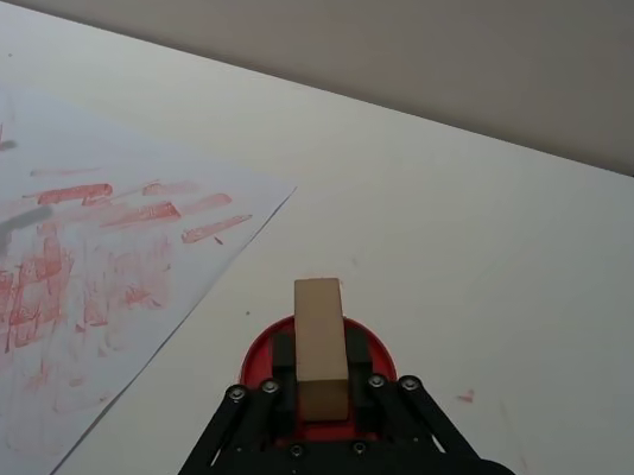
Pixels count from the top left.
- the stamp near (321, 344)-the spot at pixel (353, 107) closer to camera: stamp near (321, 344)
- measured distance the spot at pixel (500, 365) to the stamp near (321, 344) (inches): 4
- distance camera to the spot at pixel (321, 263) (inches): 10
